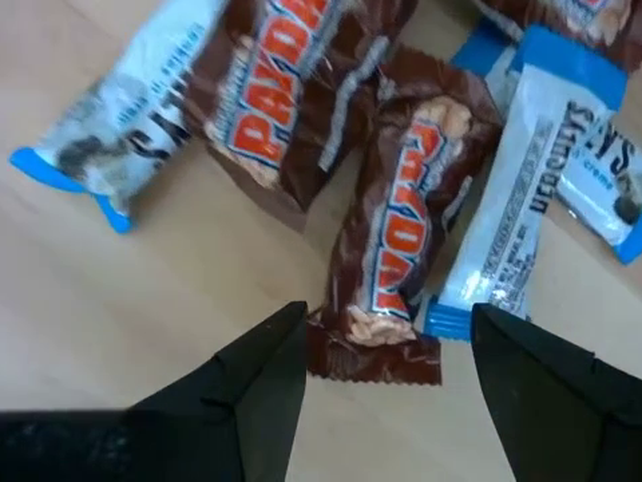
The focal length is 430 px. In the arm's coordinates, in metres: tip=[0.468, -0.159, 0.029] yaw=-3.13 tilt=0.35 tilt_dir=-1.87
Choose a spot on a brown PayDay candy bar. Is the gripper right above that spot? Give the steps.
Brown PayDay candy bar: at (434, 139)
Spot straight below the gripper: (387, 315)
Gap right in the image: about 0.014 m
Gap up in the image: about 0.048 m
Image right, in the arm's axes = (cos(yaw), sin(yaw)) = (cos(-3.13), sin(-3.13)) = (-1.000, -0.012)
Image up, in the arm's axes = (-sin(yaw), cos(yaw)) = (0.012, -1.000)
Move = gap right * image right + gap up * image up = 0.014 * (-1.000, -0.012) + 0.048 * (0.012, -1.000) = (-0.013, -0.048) m
Goal = tip + move = (0.468, -0.159) + (-0.013, -0.048) = (0.455, -0.207) m
Length of the move = sqrt((-0.013)^2 + (-0.048)^2) = 0.050 m
Lined up (within 0.02 m)? 0.050 >= 0.02, so no
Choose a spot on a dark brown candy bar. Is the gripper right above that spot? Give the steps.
Dark brown candy bar: at (621, 26)
Spot straight below the gripper: (387, 315)
Gap right in the image: about 0.065 m
Gap up in the image: about 0.078 m
Image right, in the arm's axes = (cos(yaw), sin(yaw)) = (cos(-3.13), sin(-3.13)) = (-1.000, -0.012)
Image up, in the arm's axes = (-sin(yaw), cos(yaw)) = (0.012, -1.000)
Move = gap right * image right + gap up * image up = 0.065 * (-1.000, -0.012) + 0.078 * (0.012, -1.000) = (-0.064, -0.079) m
Goal = tip + move = (0.468, -0.159) + (-0.064, -0.079) = (0.404, -0.238) m
Length of the move = sqrt((-0.064)^2 + (-0.079)^2) = 0.102 m
Lined up (within 0.02 m)? 0.102 >= 0.02, so no
